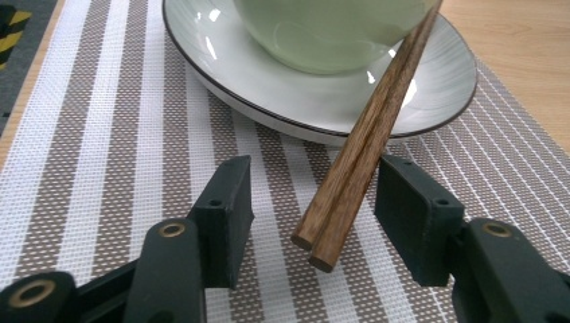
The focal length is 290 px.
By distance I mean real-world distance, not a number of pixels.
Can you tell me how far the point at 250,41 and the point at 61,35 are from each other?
0.355ft

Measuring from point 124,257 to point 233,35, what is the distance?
0.450ft

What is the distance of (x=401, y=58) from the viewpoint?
5.24 inches

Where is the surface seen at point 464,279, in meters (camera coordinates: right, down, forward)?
(0.040, 0.026, 0.065)

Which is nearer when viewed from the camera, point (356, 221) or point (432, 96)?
point (356, 221)

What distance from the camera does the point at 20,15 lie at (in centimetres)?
108.6

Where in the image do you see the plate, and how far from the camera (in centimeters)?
[269,94], 15.7 centimeters

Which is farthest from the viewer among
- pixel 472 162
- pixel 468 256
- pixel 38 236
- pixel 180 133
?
pixel 472 162

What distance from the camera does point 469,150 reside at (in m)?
0.173

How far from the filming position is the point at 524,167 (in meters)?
0.173

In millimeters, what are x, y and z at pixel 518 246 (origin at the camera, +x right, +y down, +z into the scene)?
(48, 17, 59)

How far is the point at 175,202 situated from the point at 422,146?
0.445ft

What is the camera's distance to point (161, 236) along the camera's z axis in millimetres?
62

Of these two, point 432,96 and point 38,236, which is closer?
point 38,236

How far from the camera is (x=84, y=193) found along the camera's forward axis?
116mm

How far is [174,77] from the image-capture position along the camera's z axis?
16.3cm

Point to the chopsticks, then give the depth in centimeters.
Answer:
(366, 137), 9.6 centimeters

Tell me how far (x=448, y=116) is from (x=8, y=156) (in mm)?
193

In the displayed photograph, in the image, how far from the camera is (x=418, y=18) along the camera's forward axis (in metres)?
0.138
